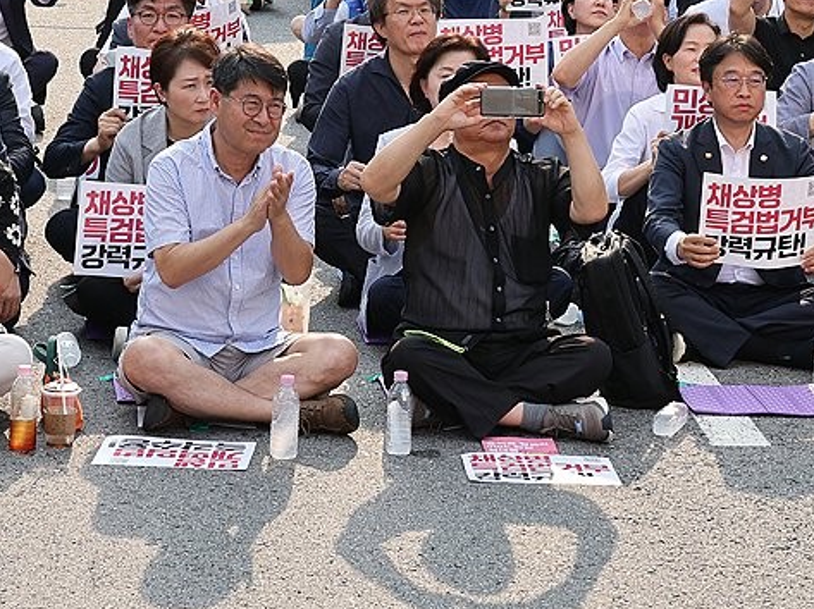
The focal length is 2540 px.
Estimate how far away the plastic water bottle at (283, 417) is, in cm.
716.8
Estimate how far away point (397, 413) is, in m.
7.254
